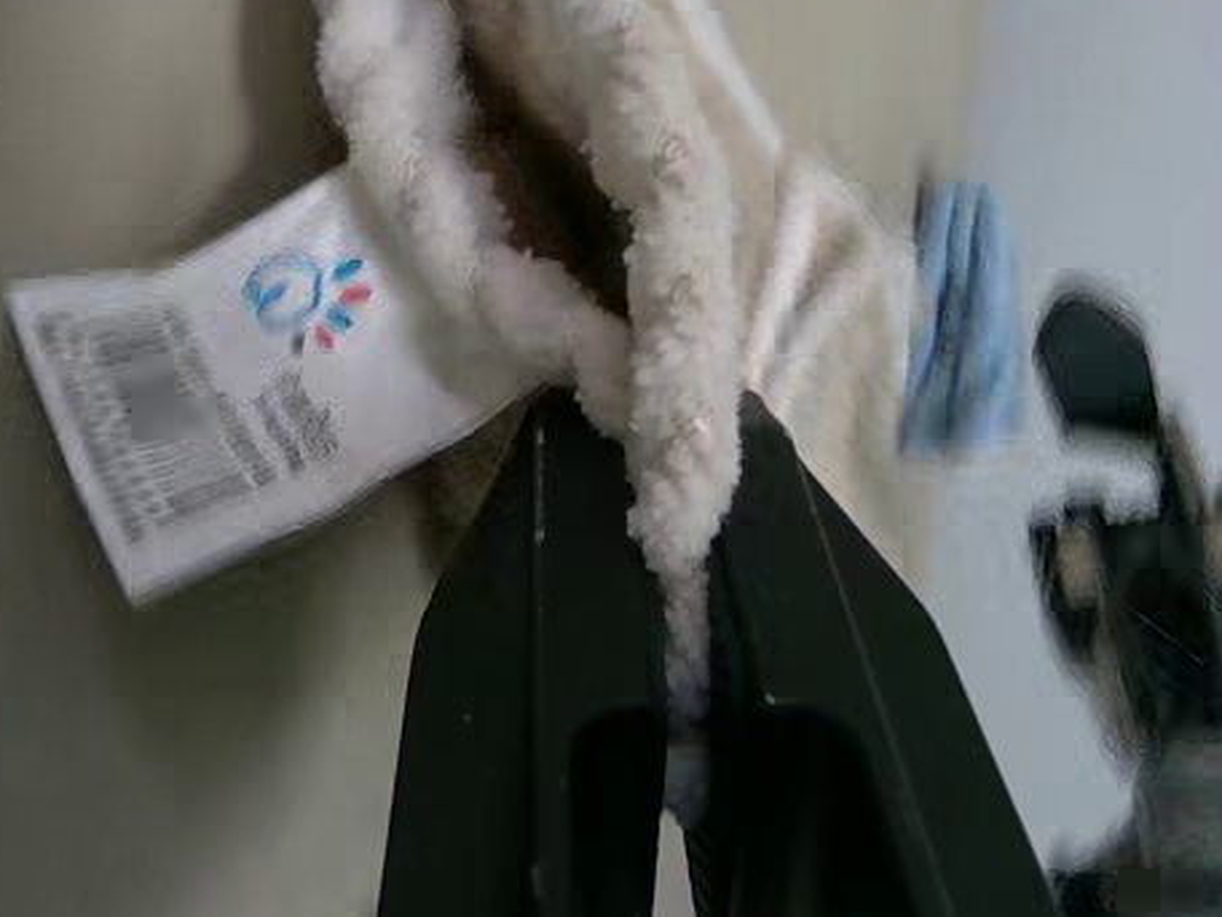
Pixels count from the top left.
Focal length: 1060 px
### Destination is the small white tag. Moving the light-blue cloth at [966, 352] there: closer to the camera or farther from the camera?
Closer.

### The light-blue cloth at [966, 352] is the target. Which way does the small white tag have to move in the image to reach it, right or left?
Right.

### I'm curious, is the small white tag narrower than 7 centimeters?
Yes.

